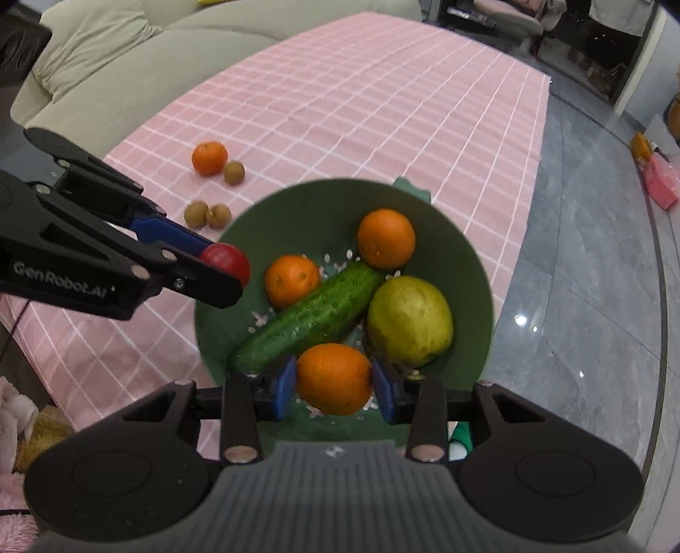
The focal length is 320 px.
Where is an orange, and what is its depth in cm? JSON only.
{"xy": [334, 379], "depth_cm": 13.8}
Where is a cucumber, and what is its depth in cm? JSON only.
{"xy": [310, 316], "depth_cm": 20.8}
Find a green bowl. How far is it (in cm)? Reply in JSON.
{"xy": [476, 272], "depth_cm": 20.9}
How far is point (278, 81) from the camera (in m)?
0.46
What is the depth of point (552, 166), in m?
1.03
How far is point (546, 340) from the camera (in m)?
0.70
